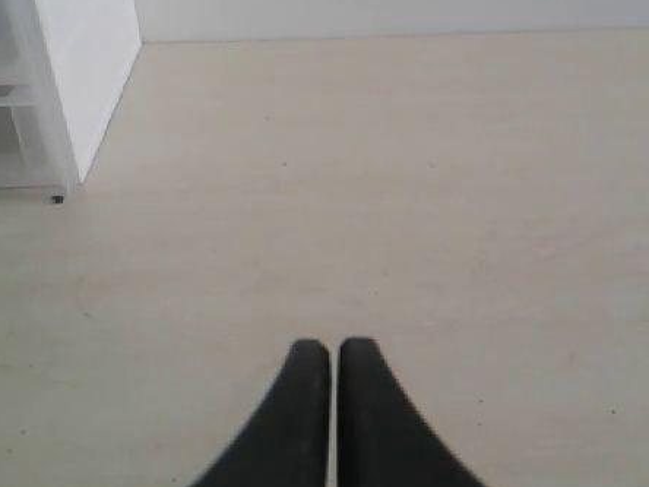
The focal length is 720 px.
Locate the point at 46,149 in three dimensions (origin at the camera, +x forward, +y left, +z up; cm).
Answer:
(45.8, 17.5, 5.9)

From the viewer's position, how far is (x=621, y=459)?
30.7 centimetres

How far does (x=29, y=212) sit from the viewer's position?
1.518 ft

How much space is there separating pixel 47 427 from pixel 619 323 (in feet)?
0.913

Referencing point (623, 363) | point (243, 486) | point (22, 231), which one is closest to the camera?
point (243, 486)

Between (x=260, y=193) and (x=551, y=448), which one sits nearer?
(x=551, y=448)

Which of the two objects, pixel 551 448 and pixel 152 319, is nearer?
pixel 551 448

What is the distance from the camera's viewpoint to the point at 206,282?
0.404m

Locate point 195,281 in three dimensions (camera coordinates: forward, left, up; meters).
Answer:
(0.405, 0.072, -0.021)

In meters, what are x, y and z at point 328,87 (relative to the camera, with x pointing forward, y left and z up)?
(0.593, -0.003, 0.130)

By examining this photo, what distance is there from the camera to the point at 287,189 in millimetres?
475

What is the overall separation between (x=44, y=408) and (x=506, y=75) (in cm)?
44.2

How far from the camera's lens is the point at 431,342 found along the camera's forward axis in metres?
0.362

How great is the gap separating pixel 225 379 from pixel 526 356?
0.478 feet

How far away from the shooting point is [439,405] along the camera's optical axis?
332 mm

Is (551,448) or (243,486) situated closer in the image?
(243,486)

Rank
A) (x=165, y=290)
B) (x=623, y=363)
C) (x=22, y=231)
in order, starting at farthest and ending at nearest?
(x=22, y=231), (x=165, y=290), (x=623, y=363)

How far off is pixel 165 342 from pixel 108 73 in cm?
27.1

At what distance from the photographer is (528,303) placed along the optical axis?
38.2 centimetres

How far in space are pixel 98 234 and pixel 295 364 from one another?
365 mm

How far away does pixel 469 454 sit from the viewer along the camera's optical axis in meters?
0.312

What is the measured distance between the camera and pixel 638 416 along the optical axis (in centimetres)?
32.4

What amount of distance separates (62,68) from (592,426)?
36.0cm
